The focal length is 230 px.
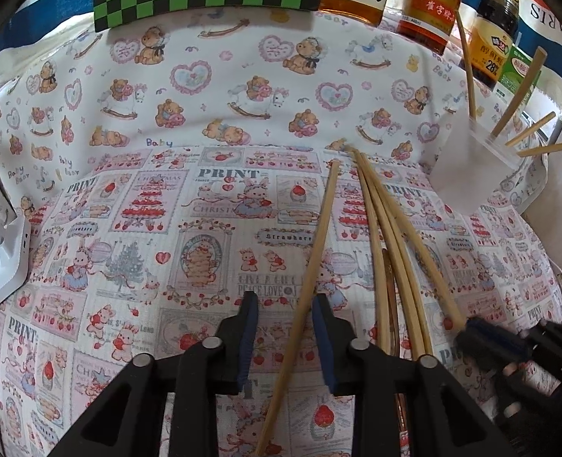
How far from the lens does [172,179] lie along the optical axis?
186 millimetres

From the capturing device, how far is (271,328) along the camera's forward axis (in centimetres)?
12.1

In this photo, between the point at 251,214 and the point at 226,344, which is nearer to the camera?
the point at 226,344

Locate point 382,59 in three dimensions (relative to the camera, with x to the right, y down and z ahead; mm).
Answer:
(93, -158, 160)

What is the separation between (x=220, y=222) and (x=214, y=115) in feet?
0.359

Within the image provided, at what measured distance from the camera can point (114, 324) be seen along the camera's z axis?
105mm

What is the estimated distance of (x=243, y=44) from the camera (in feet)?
0.475

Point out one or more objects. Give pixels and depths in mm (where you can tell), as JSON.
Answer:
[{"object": "green checkered box", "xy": [208, 0]}, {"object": "single bamboo chopstick", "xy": [307, 285], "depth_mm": 139}, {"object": "translucent cup", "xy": [470, 171], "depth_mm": 179}, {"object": "teddy-bear cloth", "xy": [246, 91], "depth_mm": 182}, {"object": "printed cloth", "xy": [169, 251], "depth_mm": 143}]

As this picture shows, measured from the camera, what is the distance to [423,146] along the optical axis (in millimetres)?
244

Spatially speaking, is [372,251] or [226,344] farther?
[372,251]

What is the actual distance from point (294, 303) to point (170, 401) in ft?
0.298

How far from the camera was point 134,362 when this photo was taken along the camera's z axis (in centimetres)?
6.2

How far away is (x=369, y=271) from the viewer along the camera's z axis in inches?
6.00

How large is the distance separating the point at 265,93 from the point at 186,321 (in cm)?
19.2

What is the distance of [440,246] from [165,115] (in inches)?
11.13

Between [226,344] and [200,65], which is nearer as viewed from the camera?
[226,344]

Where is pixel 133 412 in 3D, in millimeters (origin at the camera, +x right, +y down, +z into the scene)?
(-42, 51, 40)

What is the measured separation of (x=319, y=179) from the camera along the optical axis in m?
0.208
